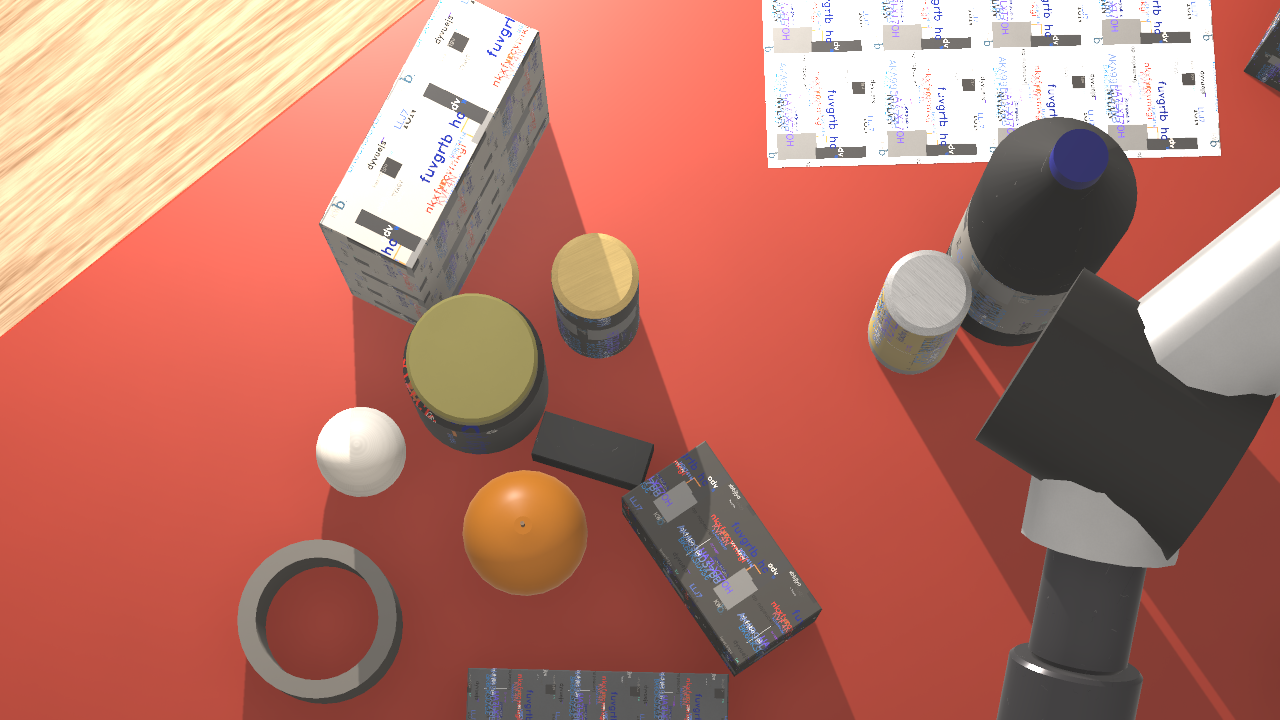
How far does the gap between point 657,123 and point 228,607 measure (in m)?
0.420

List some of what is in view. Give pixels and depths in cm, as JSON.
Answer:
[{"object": "block", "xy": [592, 451], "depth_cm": 179.3}, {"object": "box", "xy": [439, 160], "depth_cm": 165.7}]

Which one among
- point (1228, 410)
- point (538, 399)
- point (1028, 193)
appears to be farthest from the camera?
point (538, 399)

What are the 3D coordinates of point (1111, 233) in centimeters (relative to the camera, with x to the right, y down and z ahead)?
(26.6, -7.1, 159.9)

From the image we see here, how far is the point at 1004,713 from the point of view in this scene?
1468 mm

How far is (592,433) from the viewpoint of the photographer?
5.889 ft

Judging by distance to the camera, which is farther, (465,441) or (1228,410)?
(465,441)

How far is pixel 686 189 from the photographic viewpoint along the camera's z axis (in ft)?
6.084

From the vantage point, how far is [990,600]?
5.916ft

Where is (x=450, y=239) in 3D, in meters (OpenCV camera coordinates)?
(-0.115, -0.073, 1.717)

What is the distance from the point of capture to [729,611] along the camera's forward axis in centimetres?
172.5

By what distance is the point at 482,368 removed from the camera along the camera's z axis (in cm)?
172.1

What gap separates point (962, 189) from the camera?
1.854 metres

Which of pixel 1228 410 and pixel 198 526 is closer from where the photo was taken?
pixel 1228 410

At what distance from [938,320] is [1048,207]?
0.150 m

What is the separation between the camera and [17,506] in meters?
1.815

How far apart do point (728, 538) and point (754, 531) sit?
1.7cm

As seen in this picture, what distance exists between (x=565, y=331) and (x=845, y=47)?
27.5cm
